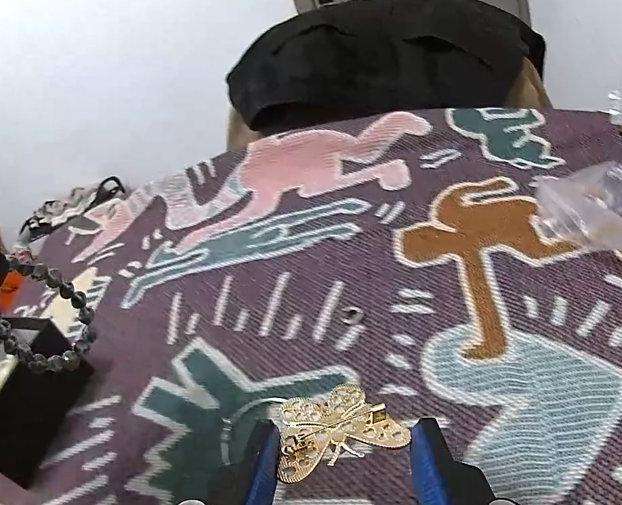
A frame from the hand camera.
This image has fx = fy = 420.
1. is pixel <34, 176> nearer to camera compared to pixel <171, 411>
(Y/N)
N
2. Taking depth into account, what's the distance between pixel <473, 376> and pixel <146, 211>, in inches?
approximately 17.5 inches
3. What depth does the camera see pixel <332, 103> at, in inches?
approximately 24.1 inches
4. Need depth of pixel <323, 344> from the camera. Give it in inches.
approximately 9.5 inches
